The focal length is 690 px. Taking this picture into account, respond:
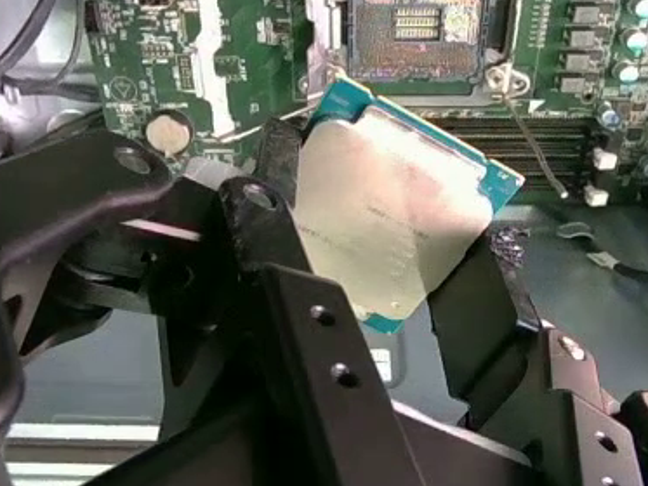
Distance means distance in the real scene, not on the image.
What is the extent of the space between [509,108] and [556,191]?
5.2 centimetres

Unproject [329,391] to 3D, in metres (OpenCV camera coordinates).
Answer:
(0.001, 0.016, 0.075)

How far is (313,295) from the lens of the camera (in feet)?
0.294

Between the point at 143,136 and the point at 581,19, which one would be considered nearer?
the point at 581,19

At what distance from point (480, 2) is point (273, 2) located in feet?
0.282

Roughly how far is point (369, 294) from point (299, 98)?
17.6cm

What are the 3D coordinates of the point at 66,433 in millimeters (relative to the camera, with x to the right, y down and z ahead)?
(-85, 63, 226)

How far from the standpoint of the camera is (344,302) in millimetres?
92

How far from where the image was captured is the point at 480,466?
0.284 ft

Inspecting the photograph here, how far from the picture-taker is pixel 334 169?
0.139 m

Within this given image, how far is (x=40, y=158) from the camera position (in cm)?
9.4

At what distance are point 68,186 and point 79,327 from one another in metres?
0.022

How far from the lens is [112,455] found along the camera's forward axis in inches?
9.09

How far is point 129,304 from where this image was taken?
10.5 centimetres

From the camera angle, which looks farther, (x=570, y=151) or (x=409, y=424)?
(x=570, y=151)

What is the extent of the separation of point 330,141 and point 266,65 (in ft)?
0.594

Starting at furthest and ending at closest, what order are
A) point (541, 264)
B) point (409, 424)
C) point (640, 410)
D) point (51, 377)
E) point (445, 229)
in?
point (541, 264)
point (51, 377)
point (445, 229)
point (640, 410)
point (409, 424)

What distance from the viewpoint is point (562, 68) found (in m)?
0.299

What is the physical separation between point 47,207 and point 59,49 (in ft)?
0.865

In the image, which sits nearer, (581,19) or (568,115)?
(581,19)

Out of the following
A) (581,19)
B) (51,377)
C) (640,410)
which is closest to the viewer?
(640,410)

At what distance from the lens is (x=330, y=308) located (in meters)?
0.089

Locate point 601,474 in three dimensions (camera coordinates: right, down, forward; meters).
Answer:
(0.035, 0.029, 0.085)
